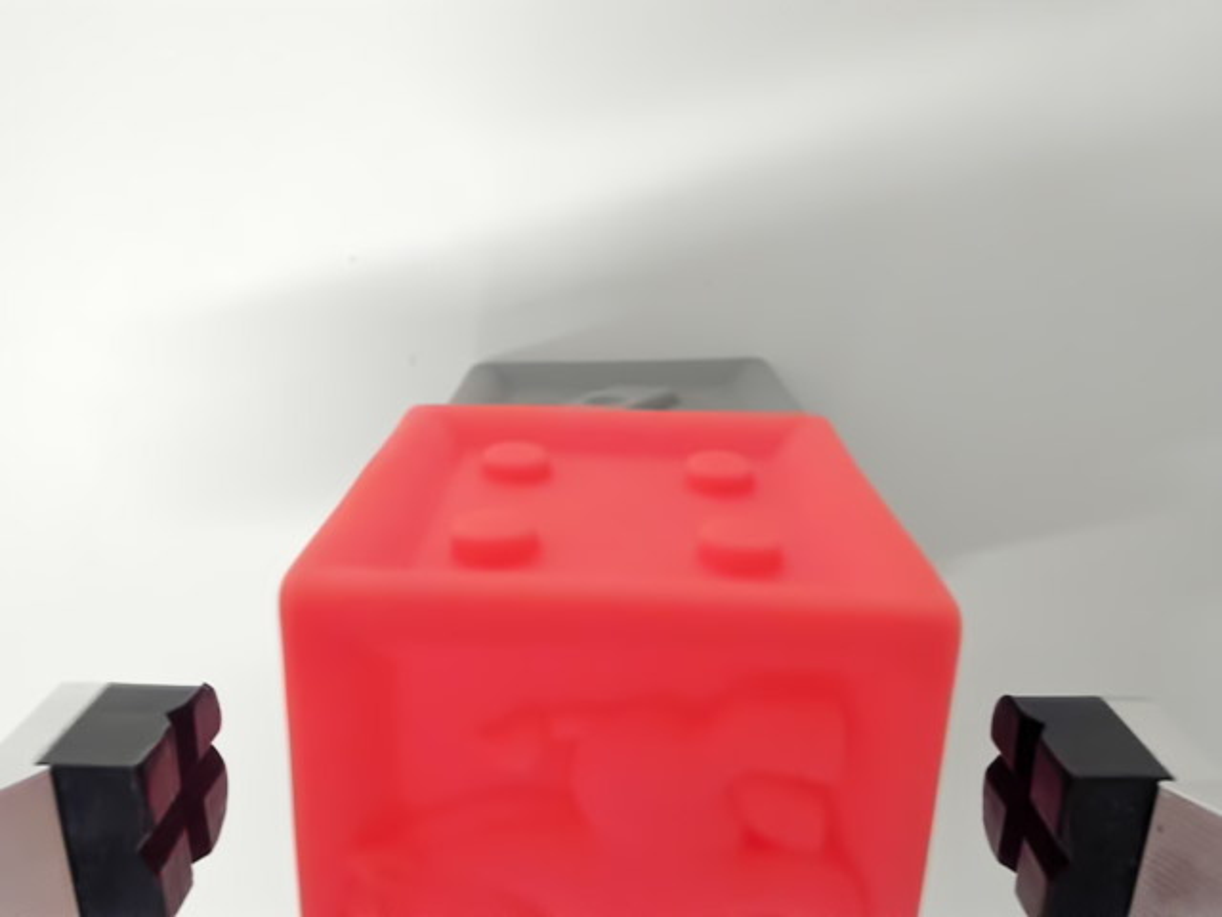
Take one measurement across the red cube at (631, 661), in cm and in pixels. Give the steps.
Actual span ~ 5.4 cm
Edge pixels: (287, 661), (953, 661)
Span in pixels = 953 - 287 = 666 px
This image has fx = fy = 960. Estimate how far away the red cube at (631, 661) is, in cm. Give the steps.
Distance = focal length * actual span / span in pixels = 960 * 5.4 / 666 = 7.8 cm
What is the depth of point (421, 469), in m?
0.11
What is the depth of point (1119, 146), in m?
0.17
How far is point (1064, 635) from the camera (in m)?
0.19
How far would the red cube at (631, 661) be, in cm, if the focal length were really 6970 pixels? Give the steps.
Distance = focal length * actual span / span in pixels = 6970 * 5.4 / 666 = 56.5 cm
